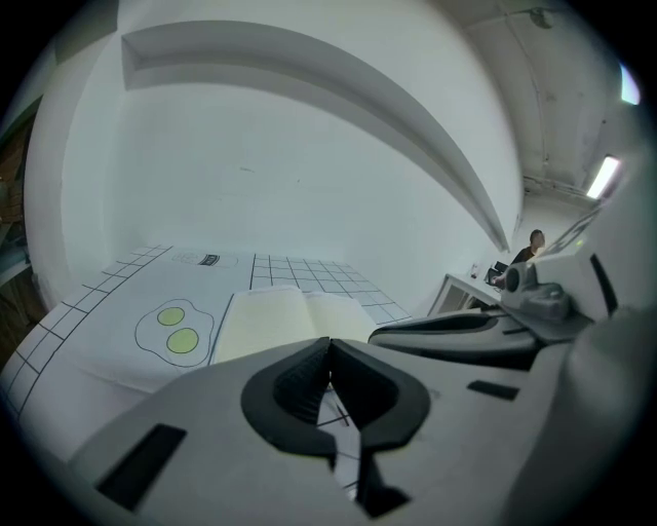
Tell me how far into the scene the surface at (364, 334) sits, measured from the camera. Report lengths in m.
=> 0.265 metres
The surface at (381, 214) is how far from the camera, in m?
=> 0.685 metres
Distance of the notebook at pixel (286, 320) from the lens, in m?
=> 0.264 metres
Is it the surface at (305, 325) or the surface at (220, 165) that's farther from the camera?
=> The surface at (220, 165)
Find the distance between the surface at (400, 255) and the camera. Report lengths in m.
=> 0.842 metres
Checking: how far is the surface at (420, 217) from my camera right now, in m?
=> 0.800 metres
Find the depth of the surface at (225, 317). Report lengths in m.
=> 0.223 metres
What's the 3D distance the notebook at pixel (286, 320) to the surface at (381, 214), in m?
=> 0.624 metres
